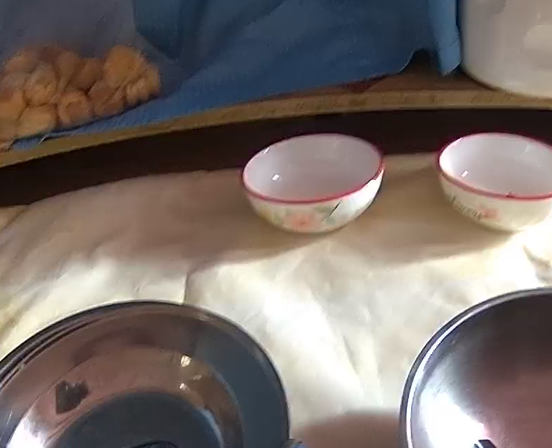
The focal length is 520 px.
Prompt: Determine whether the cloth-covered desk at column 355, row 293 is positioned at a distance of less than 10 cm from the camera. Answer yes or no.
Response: No

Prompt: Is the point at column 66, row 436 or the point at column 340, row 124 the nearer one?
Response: The point at column 66, row 436

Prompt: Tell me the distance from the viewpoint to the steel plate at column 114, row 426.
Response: 21.4 cm

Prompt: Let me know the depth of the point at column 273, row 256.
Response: 30.7 cm

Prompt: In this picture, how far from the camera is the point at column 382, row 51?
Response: 37.1 cm

